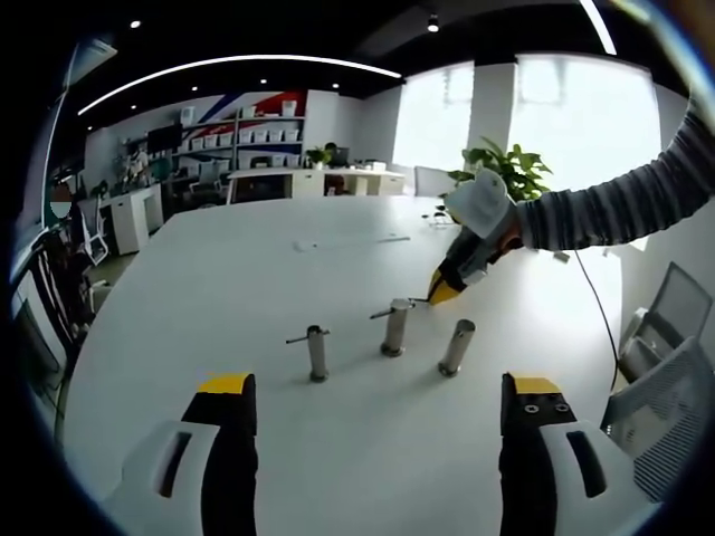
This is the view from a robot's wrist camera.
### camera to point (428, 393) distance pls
8.2in, roughly.

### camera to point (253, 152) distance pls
155.6in, roughly.

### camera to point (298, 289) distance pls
13.8in, roughly.

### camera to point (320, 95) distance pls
165.9in, roughly.

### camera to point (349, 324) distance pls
11.6in, roughly.

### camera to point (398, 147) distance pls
159.3in, roughly.

